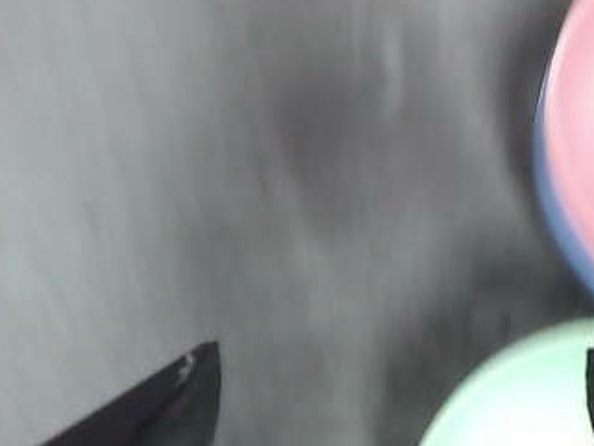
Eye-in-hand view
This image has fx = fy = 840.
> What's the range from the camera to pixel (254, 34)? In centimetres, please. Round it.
39 cm
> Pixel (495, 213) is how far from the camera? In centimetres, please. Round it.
36 cm
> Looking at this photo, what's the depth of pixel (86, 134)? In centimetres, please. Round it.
39 cm
